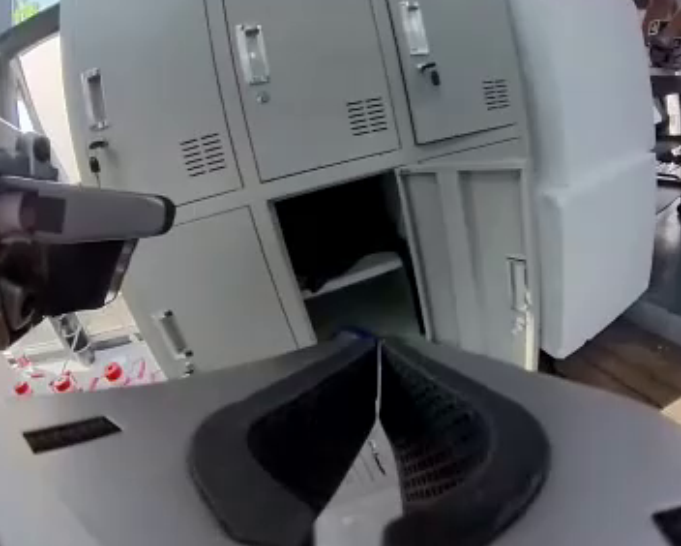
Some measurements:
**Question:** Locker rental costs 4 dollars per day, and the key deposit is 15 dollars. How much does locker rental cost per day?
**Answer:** 4 dollars

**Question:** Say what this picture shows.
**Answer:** It shows a close view from a gripper facing a set of gray metal lockers, one of which is open.

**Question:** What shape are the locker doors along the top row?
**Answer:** Rectangular

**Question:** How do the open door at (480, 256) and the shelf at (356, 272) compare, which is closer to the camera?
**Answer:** open door

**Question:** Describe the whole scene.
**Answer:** A gray metal locker cabinet stands in front of a gripper, with one lower door hanging open to show a dark compartment with a shelf inside. A tall white object stands to the right of the lockers, and some bottles with red caps are at the lower left. Part of a robotic arm also comes in from the left side.

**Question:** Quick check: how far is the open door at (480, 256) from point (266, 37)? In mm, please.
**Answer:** 518

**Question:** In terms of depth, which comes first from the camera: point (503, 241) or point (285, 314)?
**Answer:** point (503, 241)

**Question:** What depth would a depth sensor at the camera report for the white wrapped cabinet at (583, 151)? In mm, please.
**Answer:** 512

